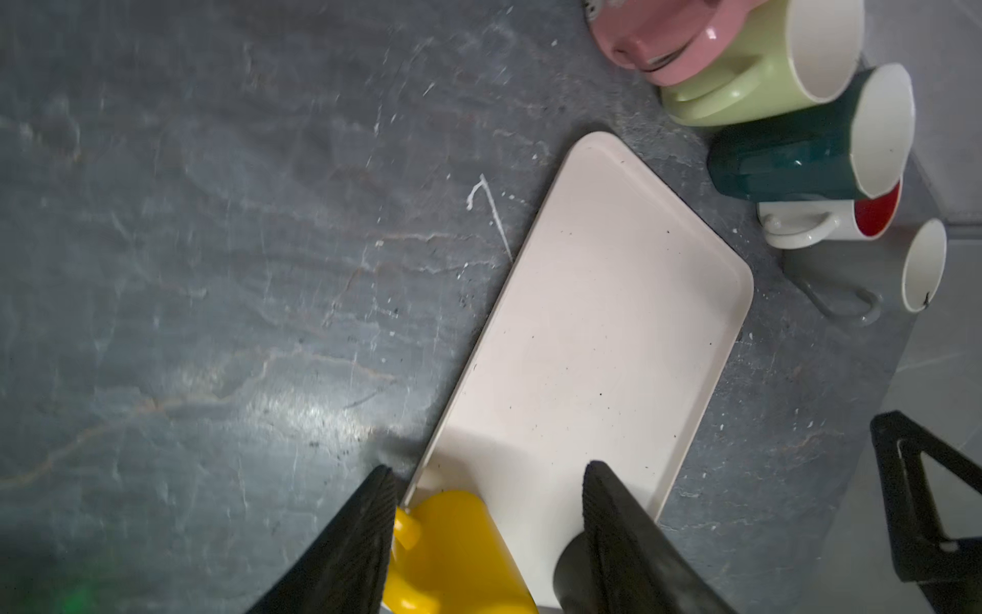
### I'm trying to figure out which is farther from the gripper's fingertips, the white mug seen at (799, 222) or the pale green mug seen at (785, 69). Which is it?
the white mug

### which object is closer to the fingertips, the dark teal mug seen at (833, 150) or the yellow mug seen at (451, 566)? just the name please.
the yellow mug

